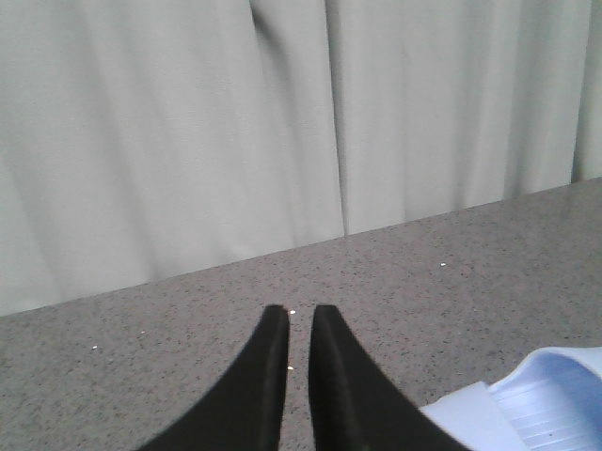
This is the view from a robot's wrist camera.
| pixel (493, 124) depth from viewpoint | 63.4 centimetres |
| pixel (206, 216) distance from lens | 56.5 centimetres |
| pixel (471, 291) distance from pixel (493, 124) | 24.8 centimetres |
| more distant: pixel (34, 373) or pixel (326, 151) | Pixel (326, 151) |
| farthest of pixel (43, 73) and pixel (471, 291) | Pixel (471, 291) |
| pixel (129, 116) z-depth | 48.7 centimetres |
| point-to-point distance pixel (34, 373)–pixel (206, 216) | 23.4 centimetres |
